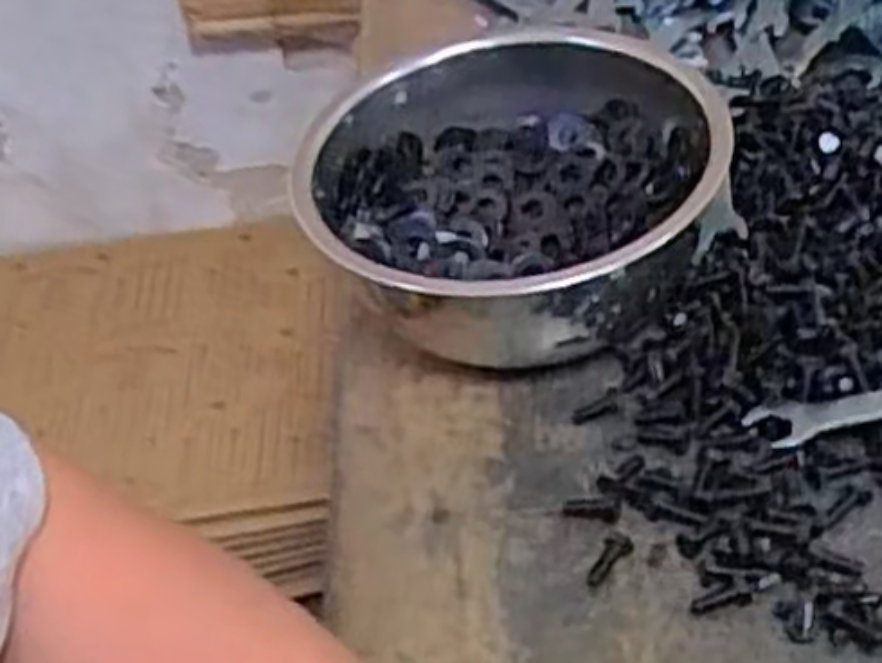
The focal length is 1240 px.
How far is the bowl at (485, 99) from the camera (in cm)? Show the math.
Opposite edges: (291, 196), (732, 196)
Actual size ≈ 18.4 cm
Size in pixels = 732 − 291 = 441 px
Distance = focal length × actual size / size in pixels = 1240 × 18.4 / 441 = 51.7 cm
